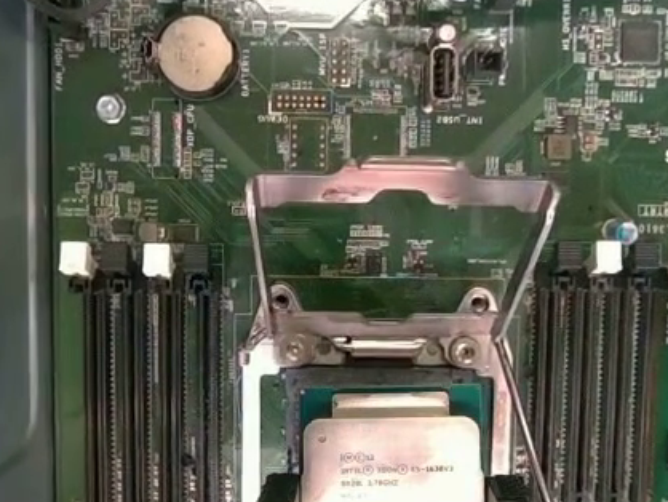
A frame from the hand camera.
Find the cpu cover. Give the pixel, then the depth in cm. 403,181, 17.4 centimetres
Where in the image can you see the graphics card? This photo doesn't show any graphics card.
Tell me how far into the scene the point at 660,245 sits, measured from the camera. The depth is 17.7 centimetres.
